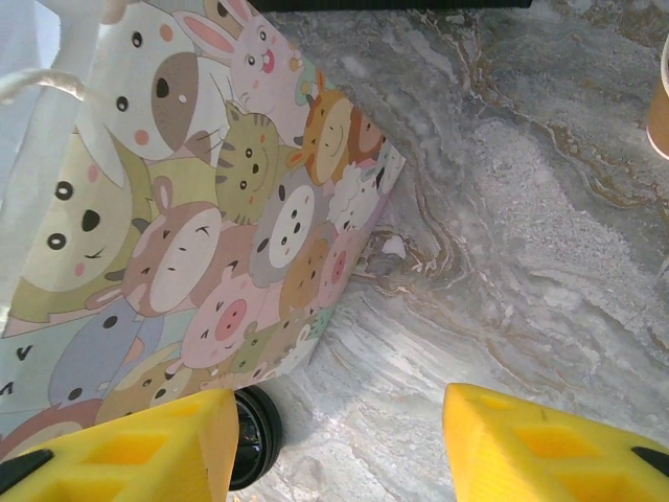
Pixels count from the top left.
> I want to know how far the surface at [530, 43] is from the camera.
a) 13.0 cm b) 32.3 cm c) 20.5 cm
b
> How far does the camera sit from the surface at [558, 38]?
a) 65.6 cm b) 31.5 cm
b
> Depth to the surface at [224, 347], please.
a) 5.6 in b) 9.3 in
b
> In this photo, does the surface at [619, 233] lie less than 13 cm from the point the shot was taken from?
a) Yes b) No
b
